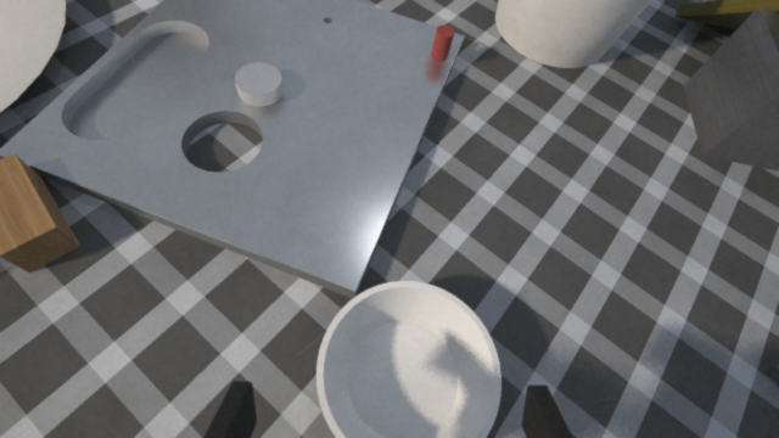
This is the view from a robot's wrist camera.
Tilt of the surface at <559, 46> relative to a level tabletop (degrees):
82 degrees
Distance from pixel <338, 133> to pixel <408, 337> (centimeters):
12.7 cm
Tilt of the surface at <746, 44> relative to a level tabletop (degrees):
90 degrees
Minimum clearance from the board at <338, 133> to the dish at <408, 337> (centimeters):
1.1 cm
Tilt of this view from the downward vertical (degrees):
29 degrees
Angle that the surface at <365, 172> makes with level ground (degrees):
0 degrees
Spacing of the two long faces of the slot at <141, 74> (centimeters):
4.7 cm
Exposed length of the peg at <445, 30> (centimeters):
2.0 cm
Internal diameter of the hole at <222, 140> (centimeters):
4.5 cm
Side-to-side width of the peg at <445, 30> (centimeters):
1.2 cm
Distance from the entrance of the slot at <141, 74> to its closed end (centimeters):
0.9 cm
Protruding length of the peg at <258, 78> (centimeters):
1.0 cm
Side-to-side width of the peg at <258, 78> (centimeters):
2.8 cm
